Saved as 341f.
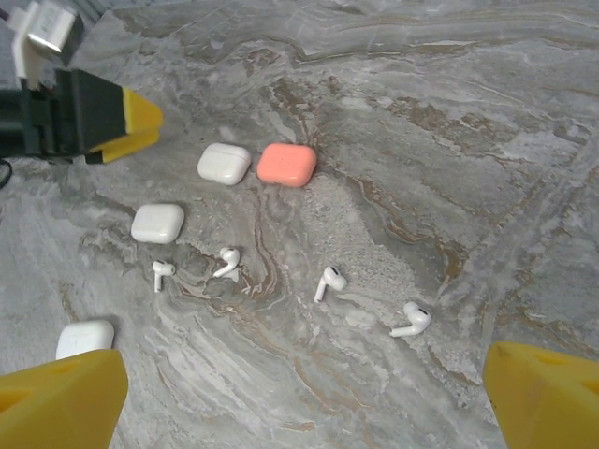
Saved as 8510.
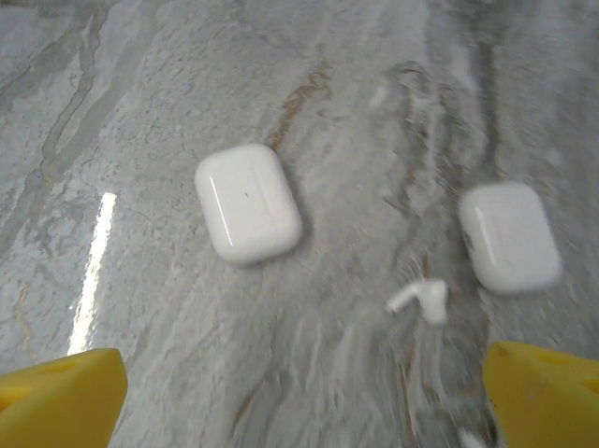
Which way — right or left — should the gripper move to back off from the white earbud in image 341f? left
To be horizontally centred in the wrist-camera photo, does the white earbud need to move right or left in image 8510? left
